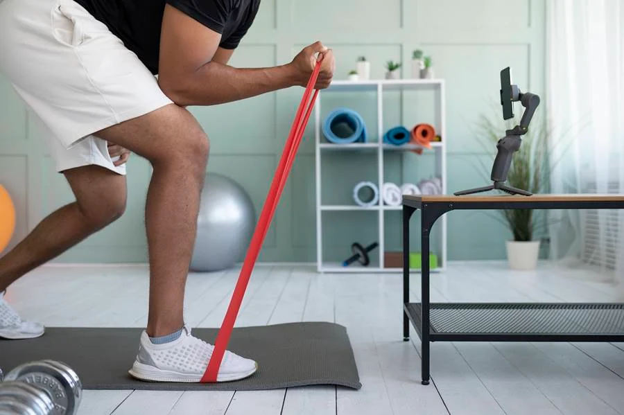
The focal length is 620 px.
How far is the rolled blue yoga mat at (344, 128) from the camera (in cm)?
364.3
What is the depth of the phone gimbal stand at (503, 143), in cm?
186.5
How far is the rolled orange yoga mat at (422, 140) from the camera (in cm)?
358.8
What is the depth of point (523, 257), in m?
3.660
